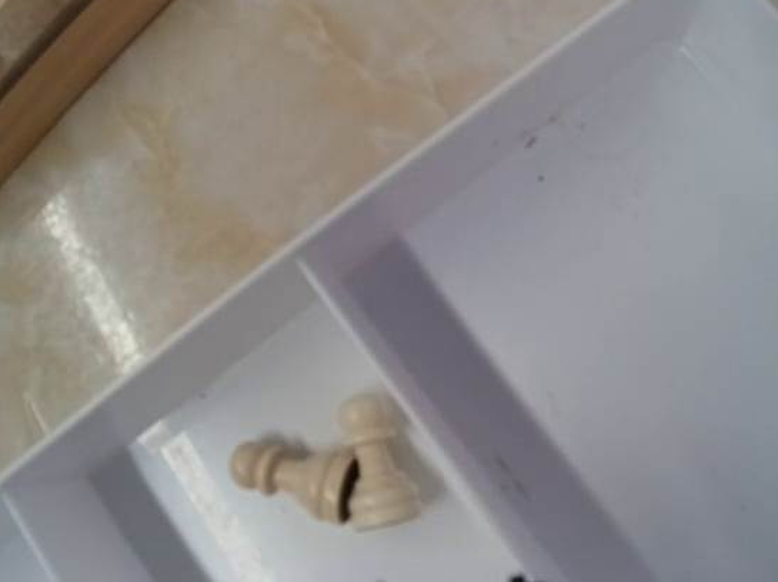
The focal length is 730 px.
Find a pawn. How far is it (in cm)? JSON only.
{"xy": [384, 497], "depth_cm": 14.6}
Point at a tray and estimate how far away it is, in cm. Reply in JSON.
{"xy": [620, 293], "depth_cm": 16.0}
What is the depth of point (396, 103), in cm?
17.4
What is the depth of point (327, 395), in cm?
16.1
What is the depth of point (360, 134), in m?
0.174
